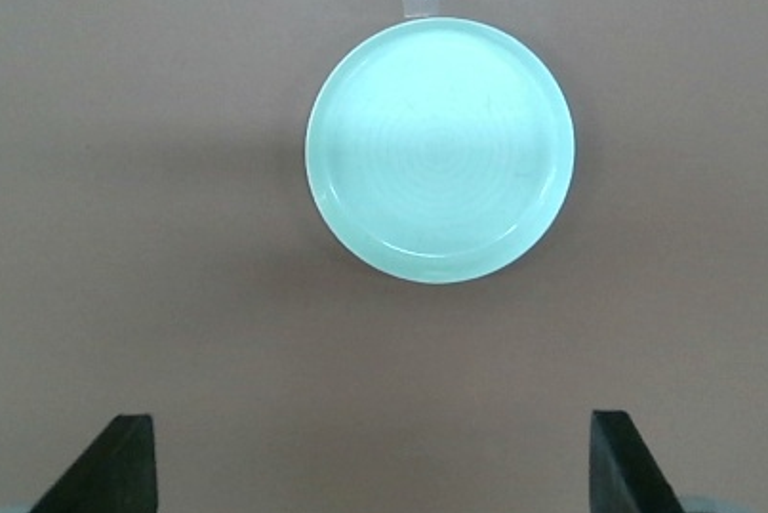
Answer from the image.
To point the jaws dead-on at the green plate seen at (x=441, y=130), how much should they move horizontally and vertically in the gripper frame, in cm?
right by 2.5, up by 4.4
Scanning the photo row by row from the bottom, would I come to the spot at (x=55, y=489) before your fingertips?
yes
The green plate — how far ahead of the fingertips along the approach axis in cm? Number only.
35.8
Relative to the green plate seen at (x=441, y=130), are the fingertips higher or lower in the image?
lower
